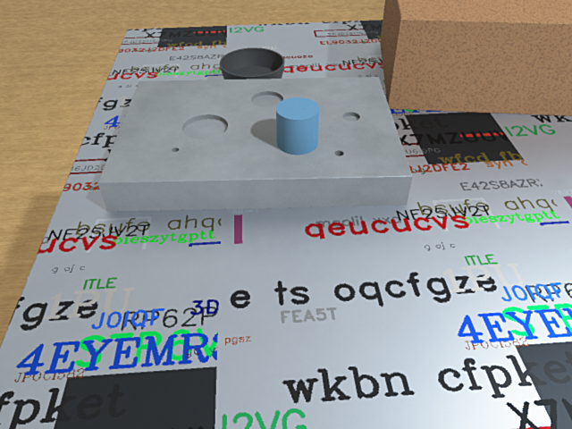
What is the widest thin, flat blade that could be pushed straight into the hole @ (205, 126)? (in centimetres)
Approximately 4 cm
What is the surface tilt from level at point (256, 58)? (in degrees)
Approximately 78 deg
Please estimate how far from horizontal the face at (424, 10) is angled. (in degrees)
Approximately 0 deg
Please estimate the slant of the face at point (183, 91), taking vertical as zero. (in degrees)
Approximately 90 deg
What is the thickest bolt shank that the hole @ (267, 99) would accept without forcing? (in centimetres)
Approximately 3 cm
